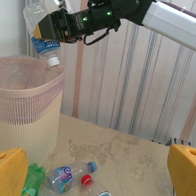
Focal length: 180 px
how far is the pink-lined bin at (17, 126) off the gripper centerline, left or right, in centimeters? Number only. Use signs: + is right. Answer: -19.7
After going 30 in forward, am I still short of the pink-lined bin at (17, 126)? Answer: no
